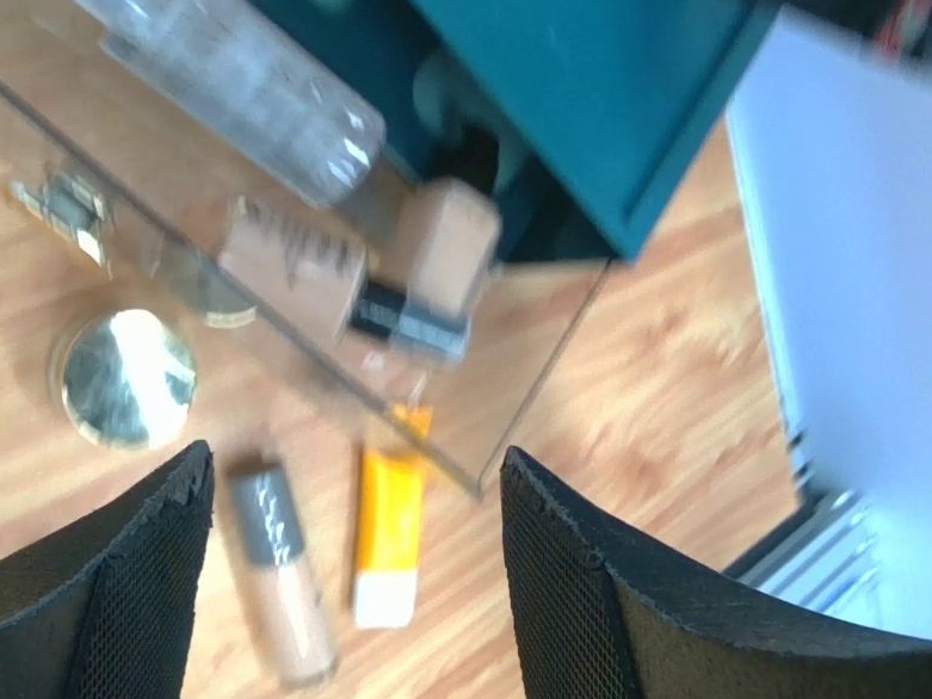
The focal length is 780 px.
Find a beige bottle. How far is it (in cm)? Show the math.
Pixel: (286, 594)
Edge pixels: (251, 586), (310, 568)
Size in pixels = √((310 − 251)² + (586 − 568)²) = 62 px
Actual size ≈ 3.0 cm
Distance from the camera = focal length × actual size / size in pixels = 780 × 3.0 / 62 = 37.7 cm
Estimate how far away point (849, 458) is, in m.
0.671
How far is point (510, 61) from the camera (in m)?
0.264
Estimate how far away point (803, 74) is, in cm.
56.2
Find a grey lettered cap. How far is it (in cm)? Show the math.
Pixel: (260, 487)
Edge pixels: (255, 468), (279, 565)
Size in pixels = √((279 − 255)² + (565 − 468)²) = 100 px
Actual size ≈ 5.0 cm
Distance from the camera = focal length × actual size / size in pixels = 780 × 5.0 / 100 = 39.0 cm
